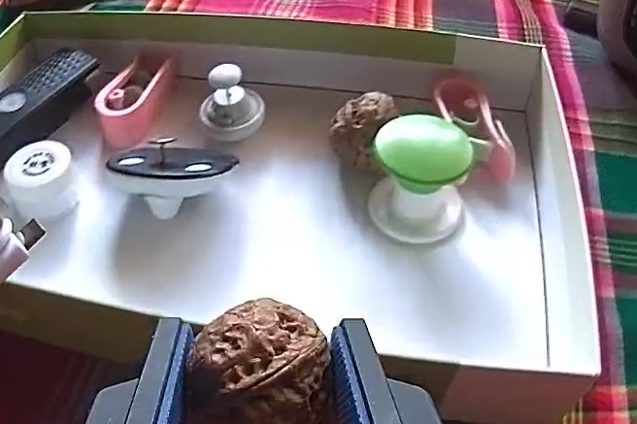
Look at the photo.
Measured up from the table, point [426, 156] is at 3.2 centimeters.
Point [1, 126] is 2.4 centimeters above the table.
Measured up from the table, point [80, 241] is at 0.0 centimeters.
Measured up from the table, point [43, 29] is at 2.7 centimeters.
